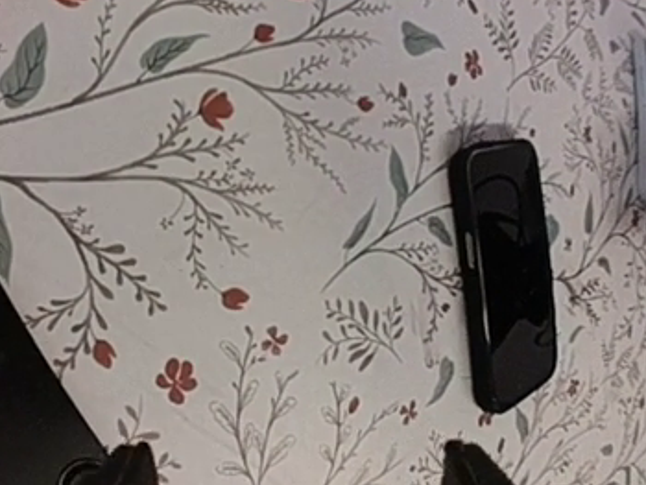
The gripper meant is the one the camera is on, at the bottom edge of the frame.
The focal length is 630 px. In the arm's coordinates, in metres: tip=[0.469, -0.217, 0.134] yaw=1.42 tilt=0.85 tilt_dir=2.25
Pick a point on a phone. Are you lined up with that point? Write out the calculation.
Phone: at (497, 200)
Spot straight below the gripper: (62, 352)
Offset right in the picture: about 0.225 m
Offset up in the picture: about 0.059 m
Picture right, in the arm's axes = (cos(yaw), sin(yaw)) = (cos(1.42), sin(1.42)) = (0.150, 0.989)
Picture up, in the arm's axes = (-sin(yaw), cos(yaw)) = (-0.989, 0.150)
Move = offset right * picture right + offset up * picture up = 0.225 * (0.150, 0.989) + 0.059 * (-0.989, 0.150) = (-0.025, 0.231) m
New position = tip + move = (0.469, -0.217) + (-0.025, 0.231) = (0.444, 0.014) m
Distance to move = sqrt((-0.025)^2 + 0.231^2) = 0.232 m
Lined up (within 0.02 m)? 0.232 >= 0.02, so no
